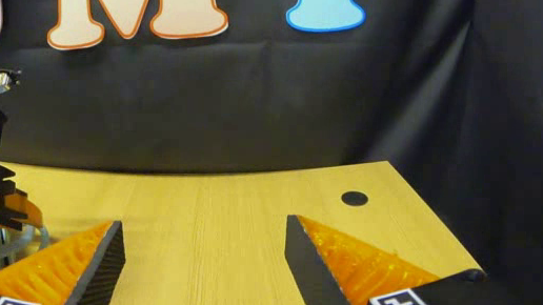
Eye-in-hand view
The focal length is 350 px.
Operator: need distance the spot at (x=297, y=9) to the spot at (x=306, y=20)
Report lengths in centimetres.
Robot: 3.2 centimetres.
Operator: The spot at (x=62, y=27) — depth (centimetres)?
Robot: 52.6 centimetres.
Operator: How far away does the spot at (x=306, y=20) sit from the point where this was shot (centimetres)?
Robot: 63.0 centimetres.
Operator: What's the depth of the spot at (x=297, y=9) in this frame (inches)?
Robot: 24.3 inches.
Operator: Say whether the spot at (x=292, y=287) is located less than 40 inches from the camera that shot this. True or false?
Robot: True.
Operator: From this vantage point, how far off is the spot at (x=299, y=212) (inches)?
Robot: 25.9 inches.
